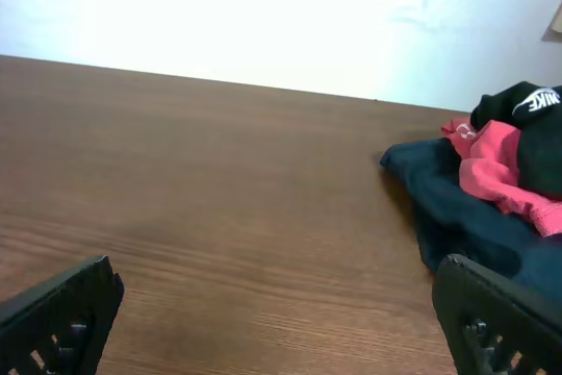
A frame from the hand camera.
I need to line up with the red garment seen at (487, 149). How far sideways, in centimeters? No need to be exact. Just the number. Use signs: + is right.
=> 20
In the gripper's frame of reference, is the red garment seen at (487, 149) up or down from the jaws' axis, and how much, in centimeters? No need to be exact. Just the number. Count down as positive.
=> 3
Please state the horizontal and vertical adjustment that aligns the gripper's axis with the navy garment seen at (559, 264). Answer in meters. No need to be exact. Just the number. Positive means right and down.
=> [0.22, 0.09]
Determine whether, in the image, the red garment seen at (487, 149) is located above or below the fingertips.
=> above
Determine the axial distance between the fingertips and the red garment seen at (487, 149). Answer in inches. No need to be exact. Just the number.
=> 9
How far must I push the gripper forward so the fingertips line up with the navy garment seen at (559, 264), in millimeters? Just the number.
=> 137
